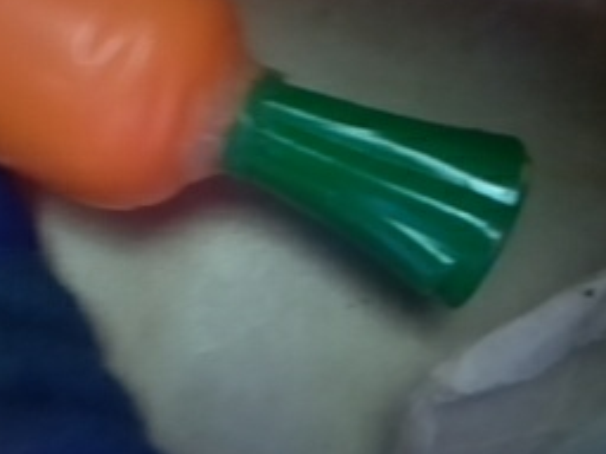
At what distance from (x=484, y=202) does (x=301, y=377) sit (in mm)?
33

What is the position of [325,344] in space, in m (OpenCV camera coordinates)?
(0.003, 0.014, 0.096)

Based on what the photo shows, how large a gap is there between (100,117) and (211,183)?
24 millimetres

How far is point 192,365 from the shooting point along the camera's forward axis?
94 millimetres

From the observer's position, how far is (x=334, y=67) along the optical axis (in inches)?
3.80

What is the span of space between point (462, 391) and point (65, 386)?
0.04 metres

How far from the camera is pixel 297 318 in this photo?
96 mm

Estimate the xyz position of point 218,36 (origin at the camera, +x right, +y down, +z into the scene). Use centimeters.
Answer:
(-0.8, -1.9, 7.8)

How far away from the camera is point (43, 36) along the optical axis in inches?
2.93

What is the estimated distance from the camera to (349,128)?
8.0 centimetres

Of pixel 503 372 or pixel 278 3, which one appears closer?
pixel 503 372

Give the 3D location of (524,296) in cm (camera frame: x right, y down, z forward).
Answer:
(2.8, 0.9, 9.7)

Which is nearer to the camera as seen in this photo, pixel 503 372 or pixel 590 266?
pixel 503 372

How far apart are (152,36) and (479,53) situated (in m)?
0.04

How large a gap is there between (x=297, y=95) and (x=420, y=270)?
0.02m

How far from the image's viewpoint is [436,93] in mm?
96

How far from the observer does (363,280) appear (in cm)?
9.7

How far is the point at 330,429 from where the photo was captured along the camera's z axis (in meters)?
0.09

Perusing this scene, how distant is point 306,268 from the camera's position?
3.82 inches

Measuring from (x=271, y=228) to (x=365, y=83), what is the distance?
0.070 feet
